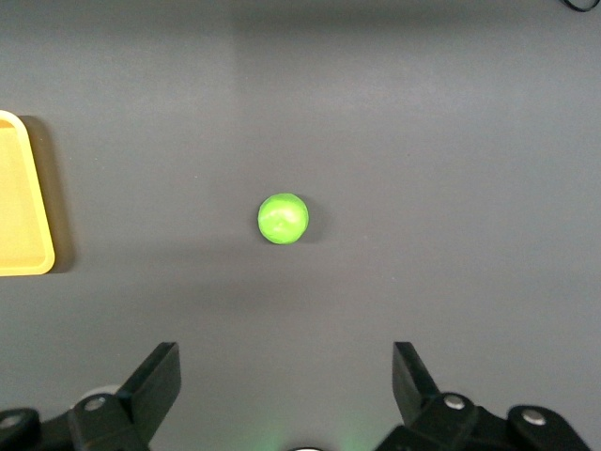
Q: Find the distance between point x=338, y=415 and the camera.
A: 69.0 cm.
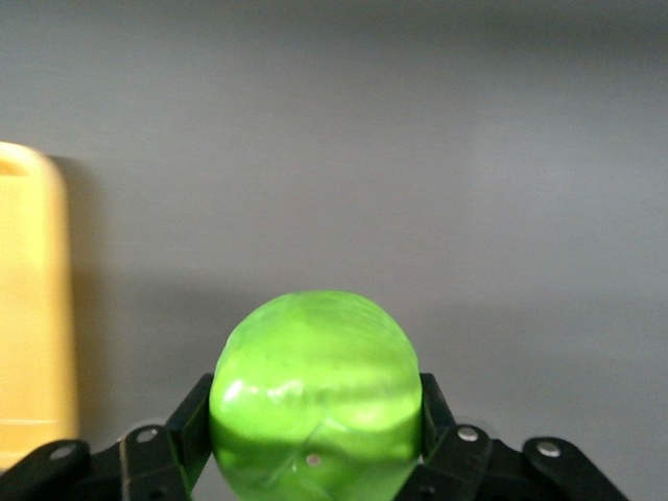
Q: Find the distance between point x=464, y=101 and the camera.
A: 31.9 cm.
